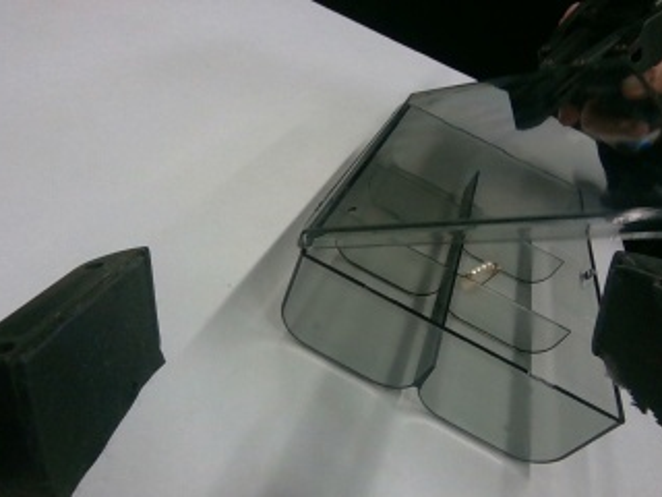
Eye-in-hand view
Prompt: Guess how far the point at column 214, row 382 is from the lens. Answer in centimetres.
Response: approx. 16.0 centimetres

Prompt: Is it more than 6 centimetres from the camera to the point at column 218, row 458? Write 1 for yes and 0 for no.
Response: 1

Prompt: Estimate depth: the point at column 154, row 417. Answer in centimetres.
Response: approx. 14.4 centimetres

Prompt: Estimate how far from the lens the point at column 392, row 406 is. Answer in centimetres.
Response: approx. 17.6 centimetres

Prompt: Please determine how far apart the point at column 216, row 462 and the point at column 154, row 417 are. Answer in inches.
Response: approx. 1.0 inches

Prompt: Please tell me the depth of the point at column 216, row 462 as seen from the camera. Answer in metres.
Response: approx. 0.140 metres

